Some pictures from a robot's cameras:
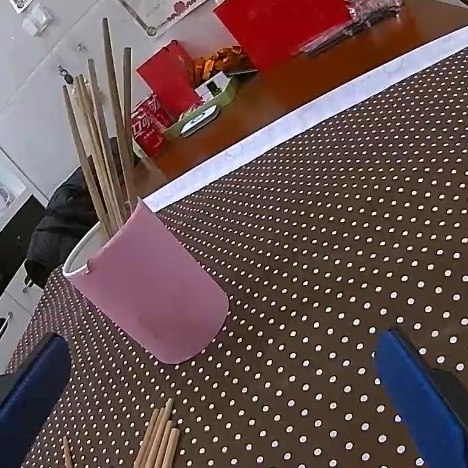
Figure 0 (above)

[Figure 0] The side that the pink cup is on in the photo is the left.
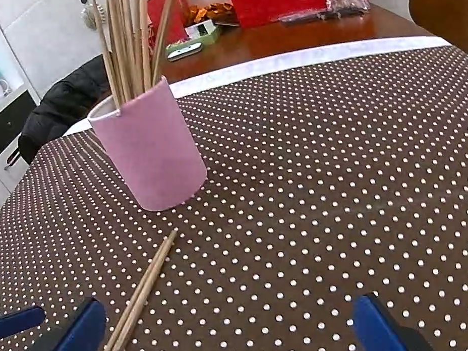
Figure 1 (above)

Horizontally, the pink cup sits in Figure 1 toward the left.
